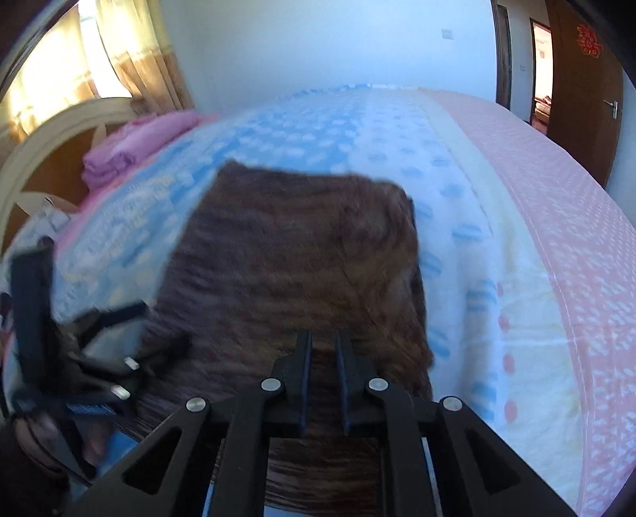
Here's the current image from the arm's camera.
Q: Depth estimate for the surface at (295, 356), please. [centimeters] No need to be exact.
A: 10 cm
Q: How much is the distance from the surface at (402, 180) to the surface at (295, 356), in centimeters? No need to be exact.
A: 24 cm
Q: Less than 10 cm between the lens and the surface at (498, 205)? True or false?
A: false
